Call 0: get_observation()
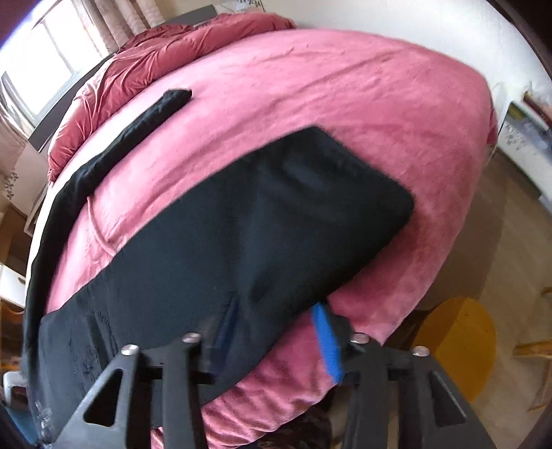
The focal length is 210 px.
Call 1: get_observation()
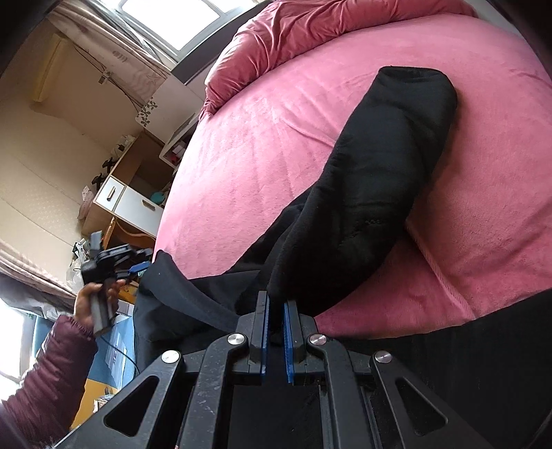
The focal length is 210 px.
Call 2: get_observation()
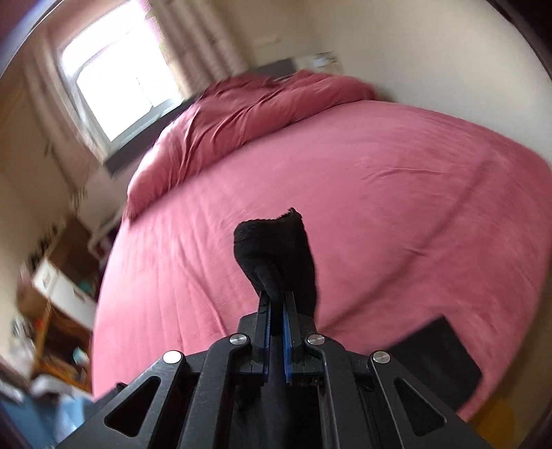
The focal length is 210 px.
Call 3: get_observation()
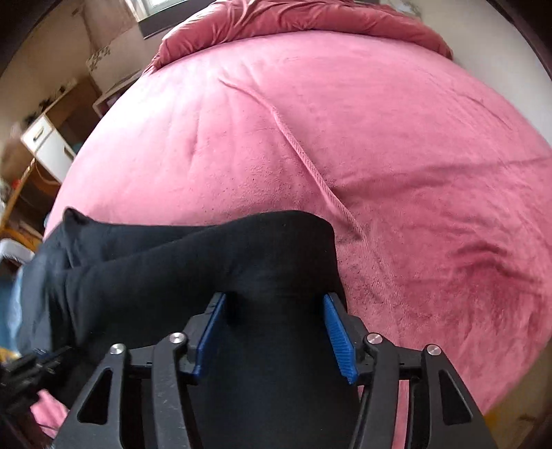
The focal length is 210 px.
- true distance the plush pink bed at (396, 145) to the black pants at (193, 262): 8.6 in
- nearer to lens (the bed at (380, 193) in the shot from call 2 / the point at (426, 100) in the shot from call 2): the bed at (380, 193) in the shot from call 2
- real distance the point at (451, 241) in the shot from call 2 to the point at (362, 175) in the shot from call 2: 11.1 in
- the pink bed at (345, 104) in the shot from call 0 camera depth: 9.6 in
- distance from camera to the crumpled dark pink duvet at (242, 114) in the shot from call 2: 37.9 in
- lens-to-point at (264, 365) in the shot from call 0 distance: 5.2 in
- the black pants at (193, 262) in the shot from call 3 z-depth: 4.6 in
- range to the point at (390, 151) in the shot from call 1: 5.4 in
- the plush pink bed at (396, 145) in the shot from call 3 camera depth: 7.2 in
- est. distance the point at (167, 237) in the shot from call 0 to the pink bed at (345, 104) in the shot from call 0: 11.2 in
